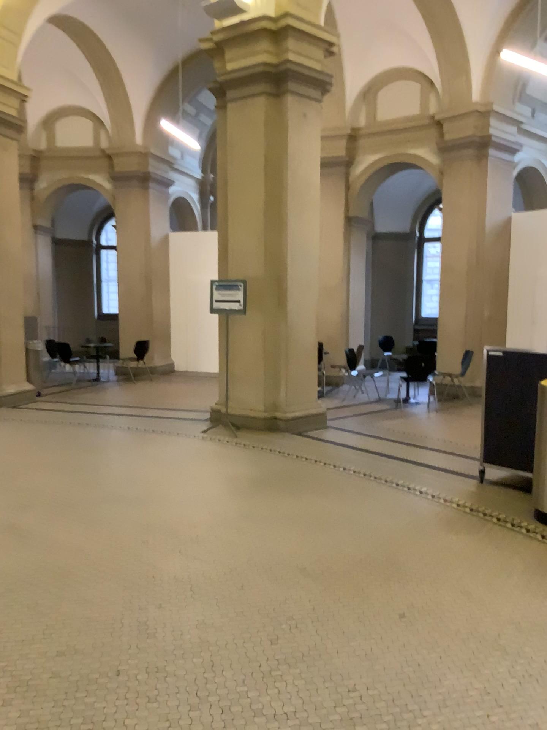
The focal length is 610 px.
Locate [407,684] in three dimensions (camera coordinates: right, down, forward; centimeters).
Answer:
(54, 131, 249)

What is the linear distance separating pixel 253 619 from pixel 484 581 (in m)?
1.32

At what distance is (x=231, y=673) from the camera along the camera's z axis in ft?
8.36

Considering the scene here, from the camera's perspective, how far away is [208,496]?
4.80 meters

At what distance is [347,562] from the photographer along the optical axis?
3.61m

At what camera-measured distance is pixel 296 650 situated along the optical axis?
2711 millimetres

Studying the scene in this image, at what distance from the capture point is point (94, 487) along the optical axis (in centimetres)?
493

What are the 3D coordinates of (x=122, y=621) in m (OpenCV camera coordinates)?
(-0.73, 1.24, 2.93)

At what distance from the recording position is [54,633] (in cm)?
283

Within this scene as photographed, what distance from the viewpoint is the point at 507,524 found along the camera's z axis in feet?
13.8

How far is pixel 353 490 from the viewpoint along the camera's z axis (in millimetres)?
4961

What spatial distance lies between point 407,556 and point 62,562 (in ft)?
6.71

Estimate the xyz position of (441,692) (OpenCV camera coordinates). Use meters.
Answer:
(0.67, 1.31, 2.44)

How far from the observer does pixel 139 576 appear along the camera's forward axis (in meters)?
3.41
